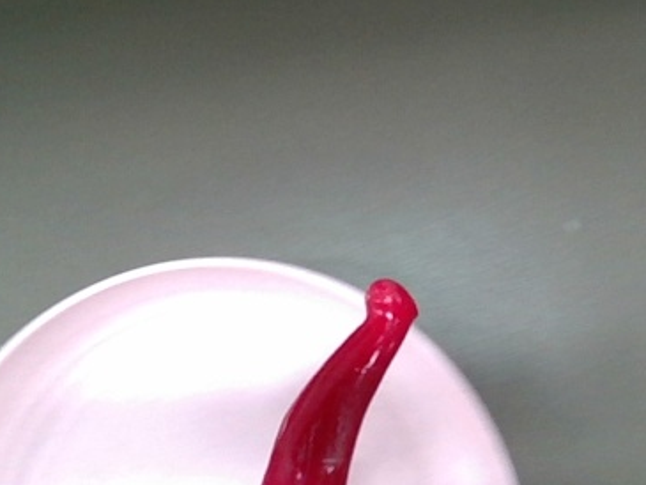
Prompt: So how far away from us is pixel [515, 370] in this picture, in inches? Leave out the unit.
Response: 9.7

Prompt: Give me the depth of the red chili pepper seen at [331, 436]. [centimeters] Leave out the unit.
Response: 14.3

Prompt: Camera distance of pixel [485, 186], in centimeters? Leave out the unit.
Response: 25.9

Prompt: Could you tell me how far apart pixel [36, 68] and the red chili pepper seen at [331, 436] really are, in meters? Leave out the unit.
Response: 0.208

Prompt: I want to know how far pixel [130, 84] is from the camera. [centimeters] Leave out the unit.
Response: 27.4

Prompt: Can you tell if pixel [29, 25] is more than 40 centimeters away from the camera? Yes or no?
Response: No

